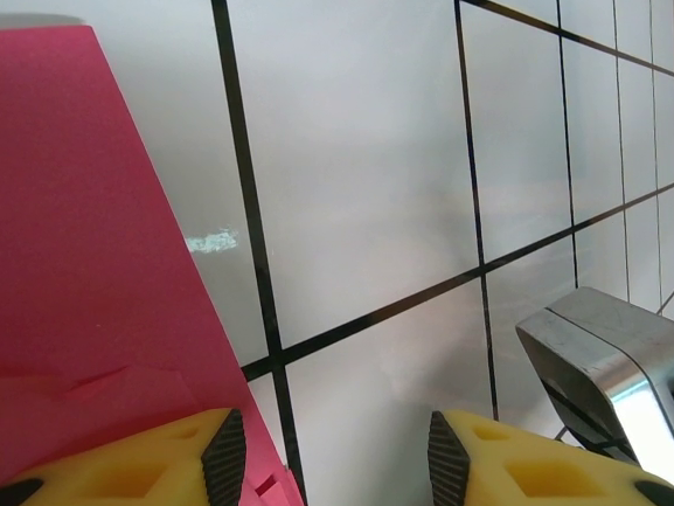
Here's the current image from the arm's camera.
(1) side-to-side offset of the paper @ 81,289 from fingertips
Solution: 1.7 in to the left
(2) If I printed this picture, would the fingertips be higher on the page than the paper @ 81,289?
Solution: no
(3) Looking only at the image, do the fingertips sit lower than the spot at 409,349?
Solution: yes
